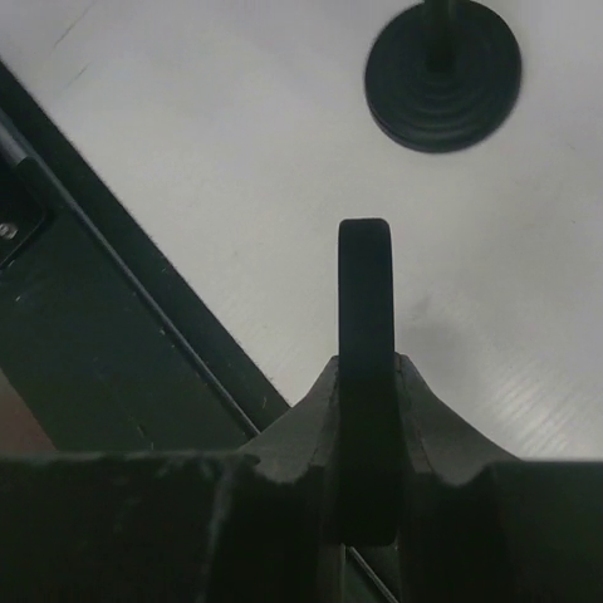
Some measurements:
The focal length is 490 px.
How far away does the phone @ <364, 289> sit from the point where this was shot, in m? 0.12 metres
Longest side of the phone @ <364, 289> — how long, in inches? 3 inches
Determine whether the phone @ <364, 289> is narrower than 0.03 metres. yes
